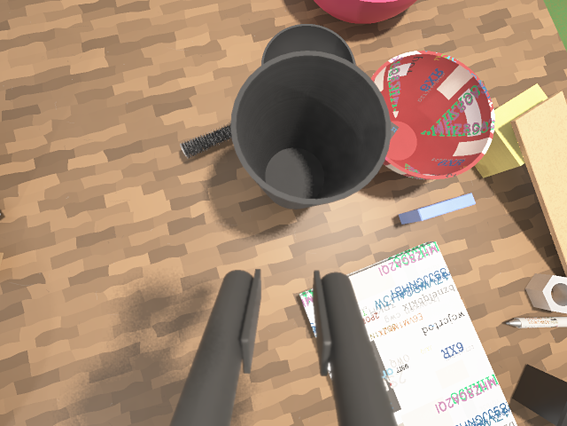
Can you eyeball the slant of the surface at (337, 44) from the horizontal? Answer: 73 degrees
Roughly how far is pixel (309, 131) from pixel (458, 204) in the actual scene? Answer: 14.3 cm
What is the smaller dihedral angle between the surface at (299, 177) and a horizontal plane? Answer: 0 degrees
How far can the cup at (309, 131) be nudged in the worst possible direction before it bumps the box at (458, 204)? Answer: 7.2 cm
